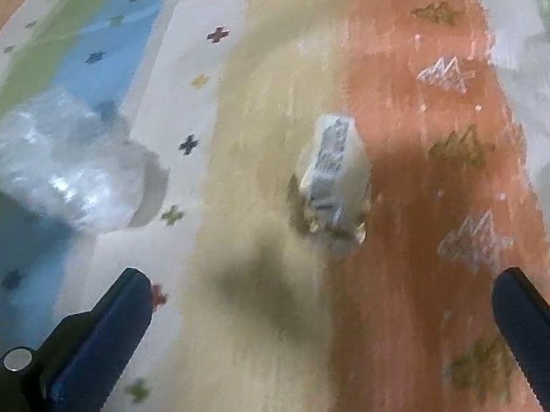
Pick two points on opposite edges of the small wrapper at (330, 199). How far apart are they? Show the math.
Physical span ≈ 8.1 cm
Edges: (330, 114), (330, 252)
Span in the image = 252 - 114 = 138 px
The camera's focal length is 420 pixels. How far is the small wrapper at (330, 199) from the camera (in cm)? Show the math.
Distance from the camera = focal length × physical span / span in the image = 420 × 8.1 / 138 = 24.7 cm
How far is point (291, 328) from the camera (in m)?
0.21
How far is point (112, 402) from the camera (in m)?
0.20
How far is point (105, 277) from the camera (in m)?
0.25
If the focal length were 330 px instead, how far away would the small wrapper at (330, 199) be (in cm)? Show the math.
Distance from the camera = focal length × physical span / span in the image = 330 × 8.1 / 138 = 19.4 cm
